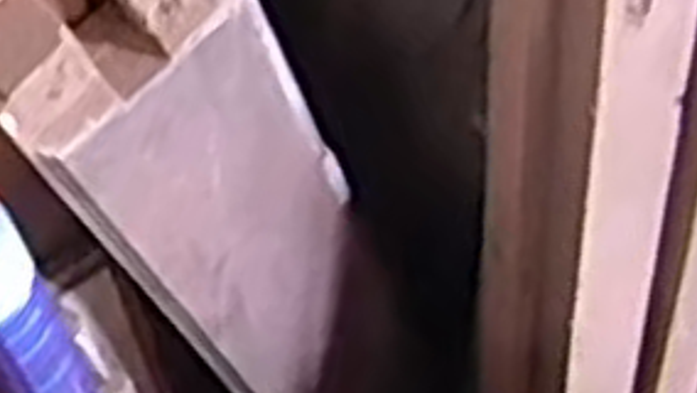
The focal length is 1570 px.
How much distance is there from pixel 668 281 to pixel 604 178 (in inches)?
6.44

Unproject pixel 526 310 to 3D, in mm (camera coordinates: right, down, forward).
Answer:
(122, 78, 1087)

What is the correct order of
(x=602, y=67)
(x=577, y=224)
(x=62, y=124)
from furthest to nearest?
(x=577, y=224) > (x=602, y=67) > (x=62, y=124)

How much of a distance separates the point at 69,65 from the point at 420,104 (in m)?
0.42

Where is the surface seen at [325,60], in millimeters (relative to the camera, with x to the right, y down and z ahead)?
(-16, -95, 1087)

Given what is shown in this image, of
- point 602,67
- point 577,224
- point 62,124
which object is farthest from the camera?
point 577,224

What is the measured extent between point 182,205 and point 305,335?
11.12 inches

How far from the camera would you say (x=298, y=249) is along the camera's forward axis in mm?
1047

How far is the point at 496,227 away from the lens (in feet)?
3.35

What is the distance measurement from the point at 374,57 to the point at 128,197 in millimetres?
296

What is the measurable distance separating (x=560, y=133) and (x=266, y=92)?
18.1 centimetres

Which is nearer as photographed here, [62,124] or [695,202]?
[62,124]

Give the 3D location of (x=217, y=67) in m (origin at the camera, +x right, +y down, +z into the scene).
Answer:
(-0.069, -0.068, 0.822)

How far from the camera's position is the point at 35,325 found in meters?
0.89

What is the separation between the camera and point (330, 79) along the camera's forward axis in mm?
1100

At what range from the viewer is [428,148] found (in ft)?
3.82

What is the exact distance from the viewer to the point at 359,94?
1.11 m

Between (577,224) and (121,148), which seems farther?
(577,224)

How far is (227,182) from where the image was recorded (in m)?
0.92

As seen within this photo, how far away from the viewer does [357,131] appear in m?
1.14

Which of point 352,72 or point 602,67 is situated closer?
point 602,67

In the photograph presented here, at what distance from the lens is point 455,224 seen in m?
1.22

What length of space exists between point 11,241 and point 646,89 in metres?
0.37
